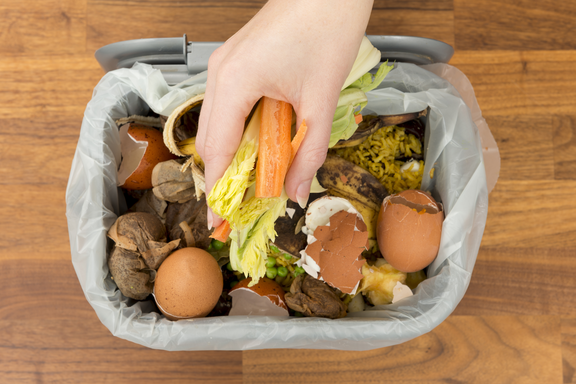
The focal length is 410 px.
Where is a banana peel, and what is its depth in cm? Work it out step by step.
Position in the image: (354, 189)
Opposite edges: (326, 156), (376, 246)
Apparent size = √((376 - 326)² + (246 - 156)²) = 103 px
Actual size ≈ 7.1 cm
Depth = focal length × actual size / apparent size = 410 × 7.1 / 103 = 28.3 cm
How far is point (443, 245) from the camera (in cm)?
26.8
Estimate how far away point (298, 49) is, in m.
0.191
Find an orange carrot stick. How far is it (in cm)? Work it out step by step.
Position in the image: (273, 148)
Opposite edges: (268, 196), (277, 101)
Apparent size = √((277 - 268)² + (196 - 101)²) = 95 px
Actual size ≈ 4.7 cm
Depth = focal length × actual size / apparent size = 410 × 4.7 / 95 = 20.3 cm
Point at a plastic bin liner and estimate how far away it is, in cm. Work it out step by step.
Position in the image: (268, 330)
Opposite edges: (69, 224), (484, 218)
Apparent size = √((484 - 69)² + (224 - 218)²) = 415 px
Actual size ≈ 26.6 cm
Depth = focal length × actual size / apparent size = 410 × 26.6 / 415 = 26.3 cm
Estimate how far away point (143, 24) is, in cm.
32.8
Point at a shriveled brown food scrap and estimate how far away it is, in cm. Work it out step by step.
Position in the image: (137, 252)
Opposite edges: (131, 297), (143, 213)
Apparent size = √((143 - 131)² + (297 - 213)²) = 85 px
Actual size ≈ 5.4 cm
Depth = focal length × actual size / apparent size = 410 × 5.4 / 85 = 26.0 cm
